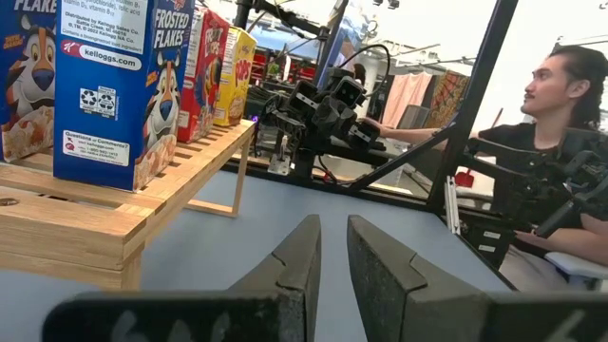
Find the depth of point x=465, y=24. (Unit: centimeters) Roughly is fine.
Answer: 428 cm
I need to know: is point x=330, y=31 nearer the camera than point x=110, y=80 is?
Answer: no
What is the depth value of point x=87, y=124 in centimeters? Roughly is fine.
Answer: 15 cm
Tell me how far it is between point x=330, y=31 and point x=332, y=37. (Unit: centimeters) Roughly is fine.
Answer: 7 cm
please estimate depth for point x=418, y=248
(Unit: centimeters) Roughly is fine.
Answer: 58 cm
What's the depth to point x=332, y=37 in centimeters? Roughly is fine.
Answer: 111 cm
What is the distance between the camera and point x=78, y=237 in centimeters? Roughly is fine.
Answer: 13 cm
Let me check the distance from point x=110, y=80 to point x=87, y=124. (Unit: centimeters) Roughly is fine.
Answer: 3 cm
